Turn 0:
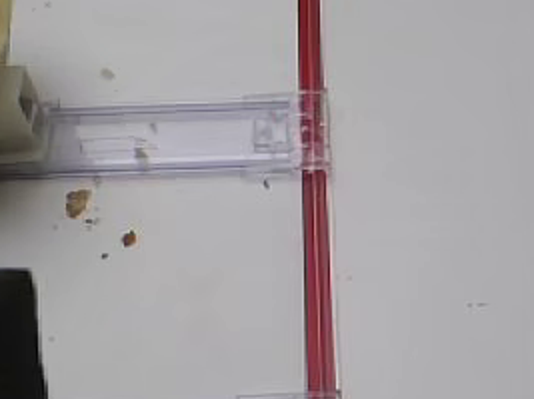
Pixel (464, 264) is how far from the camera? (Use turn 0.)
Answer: 37.8 cm
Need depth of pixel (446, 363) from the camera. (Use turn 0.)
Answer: 35.9 cm
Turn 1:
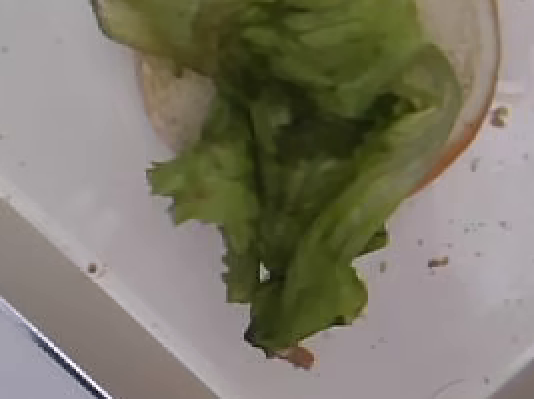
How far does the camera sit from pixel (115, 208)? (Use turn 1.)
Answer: 27.8 cm
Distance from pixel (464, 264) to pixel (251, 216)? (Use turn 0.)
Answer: 8.6 cm
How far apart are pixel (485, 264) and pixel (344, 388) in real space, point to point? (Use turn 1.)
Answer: 5.4 cm
